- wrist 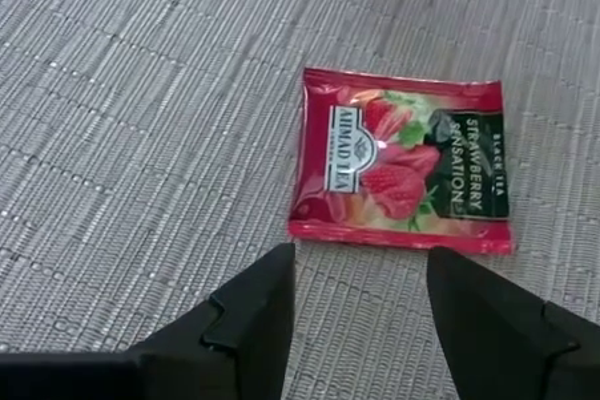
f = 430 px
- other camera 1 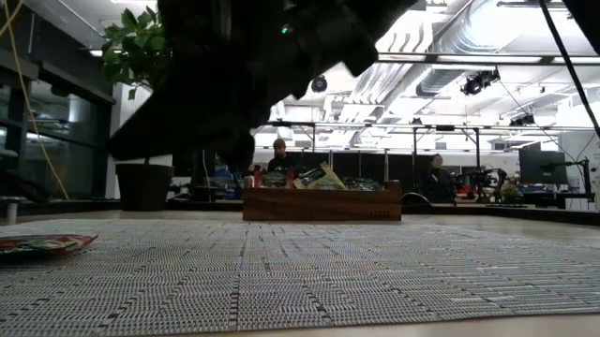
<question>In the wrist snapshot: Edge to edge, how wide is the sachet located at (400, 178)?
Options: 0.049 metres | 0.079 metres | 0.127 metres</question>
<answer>0.079 metres</answer>
